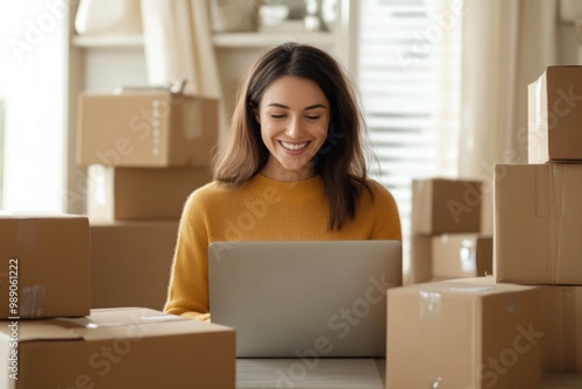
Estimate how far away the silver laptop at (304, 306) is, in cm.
160.8
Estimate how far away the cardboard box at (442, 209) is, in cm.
340.2
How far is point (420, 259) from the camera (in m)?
3.424
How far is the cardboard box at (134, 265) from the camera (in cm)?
303.5
